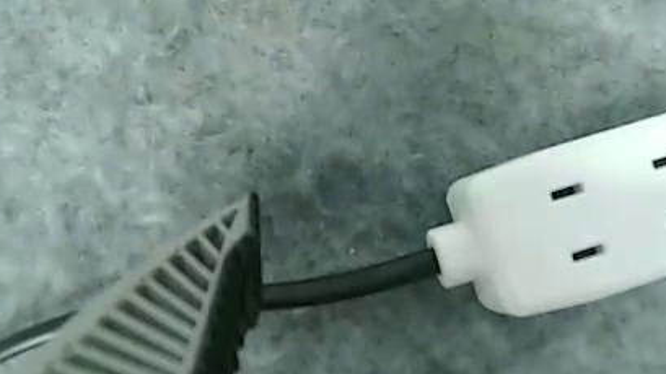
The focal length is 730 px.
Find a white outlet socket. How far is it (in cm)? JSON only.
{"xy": [583, 212], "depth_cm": 14.1}
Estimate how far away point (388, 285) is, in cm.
14.4
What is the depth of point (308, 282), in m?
0.14
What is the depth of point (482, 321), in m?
0.15
